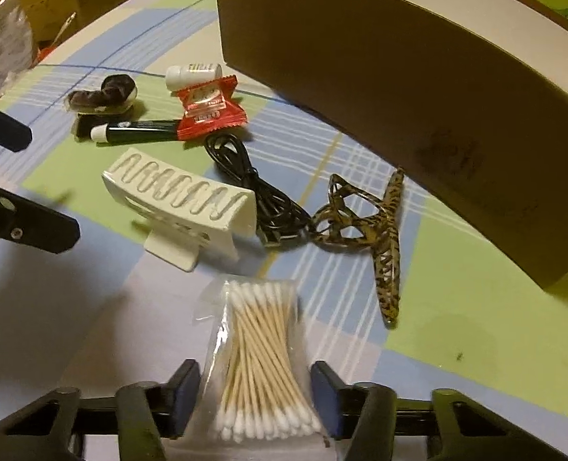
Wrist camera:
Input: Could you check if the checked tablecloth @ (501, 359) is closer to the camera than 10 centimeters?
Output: No.
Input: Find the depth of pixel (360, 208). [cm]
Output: ~23.5 centimeters.
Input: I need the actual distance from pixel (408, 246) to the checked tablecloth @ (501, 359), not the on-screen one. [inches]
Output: ~3.5 inches.
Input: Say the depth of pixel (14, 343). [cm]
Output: ~17.0 centimeters.
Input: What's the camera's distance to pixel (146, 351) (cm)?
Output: ~17.4 centimeters.
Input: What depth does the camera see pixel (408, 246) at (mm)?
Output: ~218 millimeters.
